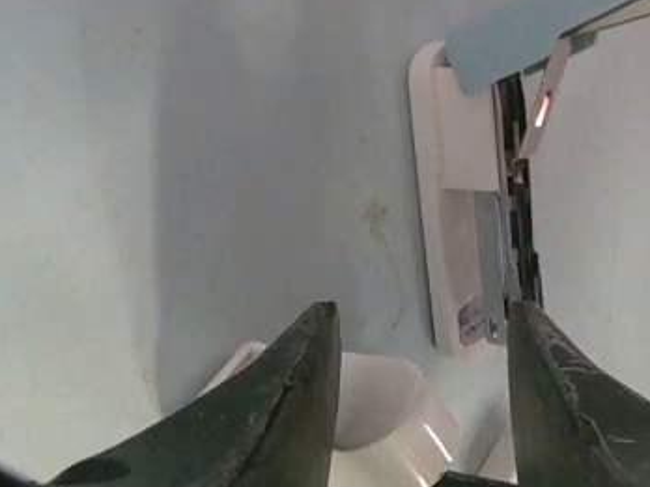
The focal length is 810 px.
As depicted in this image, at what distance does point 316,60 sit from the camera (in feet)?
0.703

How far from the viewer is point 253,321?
8.25 inches

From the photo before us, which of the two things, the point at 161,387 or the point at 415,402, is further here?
the point at 161,387

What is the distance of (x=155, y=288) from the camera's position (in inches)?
7.40

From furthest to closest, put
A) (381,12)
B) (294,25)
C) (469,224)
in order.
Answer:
(469,224)
(381,12)
(294,25)

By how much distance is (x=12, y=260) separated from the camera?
164 millimetres

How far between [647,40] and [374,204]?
0.664 ft

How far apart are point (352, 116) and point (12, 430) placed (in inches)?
4.53

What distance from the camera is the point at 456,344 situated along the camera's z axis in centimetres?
26.2

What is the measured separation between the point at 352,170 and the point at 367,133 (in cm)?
1.2

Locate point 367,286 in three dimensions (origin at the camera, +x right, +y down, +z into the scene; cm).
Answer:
(1.3, 1.3, 23.9)

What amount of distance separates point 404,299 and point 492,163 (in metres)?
0.052

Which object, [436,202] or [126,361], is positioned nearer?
[126,361]

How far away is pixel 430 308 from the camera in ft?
0.863

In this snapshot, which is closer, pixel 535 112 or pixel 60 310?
pixel 60 310

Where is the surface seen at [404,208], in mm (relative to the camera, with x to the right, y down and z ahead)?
(25, -11, 248)

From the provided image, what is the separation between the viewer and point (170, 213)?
0.188 meters

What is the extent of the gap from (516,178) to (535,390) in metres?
0.145

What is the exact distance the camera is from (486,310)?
0.254 metres

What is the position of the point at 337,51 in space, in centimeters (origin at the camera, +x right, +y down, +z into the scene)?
(0.4, -5.2, 21.9)

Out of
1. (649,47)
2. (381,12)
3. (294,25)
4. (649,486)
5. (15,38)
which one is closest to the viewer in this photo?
(649,486)

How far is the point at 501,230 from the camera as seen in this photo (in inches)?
9.45
